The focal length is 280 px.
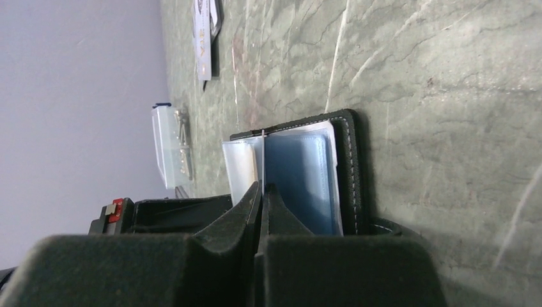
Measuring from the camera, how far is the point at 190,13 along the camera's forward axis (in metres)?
0.353

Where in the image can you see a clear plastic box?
(167, 144)

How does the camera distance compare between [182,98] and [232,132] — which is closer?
[232,132]

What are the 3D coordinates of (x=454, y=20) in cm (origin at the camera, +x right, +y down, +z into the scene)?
(4.6, -3.4, 7.0)

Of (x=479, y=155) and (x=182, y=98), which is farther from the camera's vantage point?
(x=182, y=98)

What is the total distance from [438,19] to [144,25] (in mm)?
737

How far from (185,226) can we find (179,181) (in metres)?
0.259

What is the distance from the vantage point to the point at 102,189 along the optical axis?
0.662m

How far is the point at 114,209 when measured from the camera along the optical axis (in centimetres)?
20.1

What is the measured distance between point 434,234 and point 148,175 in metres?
0.728

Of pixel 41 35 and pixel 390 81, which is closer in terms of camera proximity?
pixel 390 81

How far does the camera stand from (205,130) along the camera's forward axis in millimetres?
345

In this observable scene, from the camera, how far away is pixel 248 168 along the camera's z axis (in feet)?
0.583

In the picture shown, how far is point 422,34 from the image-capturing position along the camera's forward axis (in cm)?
7.8

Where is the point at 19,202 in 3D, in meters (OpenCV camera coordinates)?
(-0.554, 0.108, 0.593)

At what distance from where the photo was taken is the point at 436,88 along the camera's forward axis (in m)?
0.076

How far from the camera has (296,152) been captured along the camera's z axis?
0.135 metres
